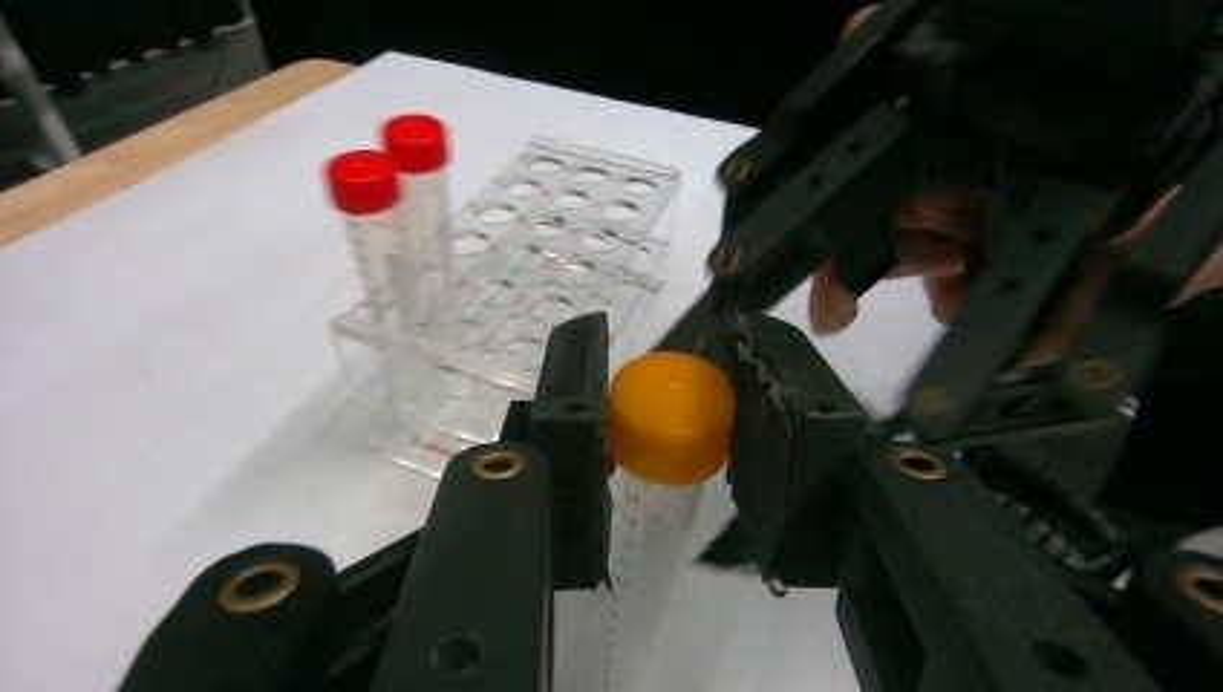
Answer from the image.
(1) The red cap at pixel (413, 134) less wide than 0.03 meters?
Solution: yes
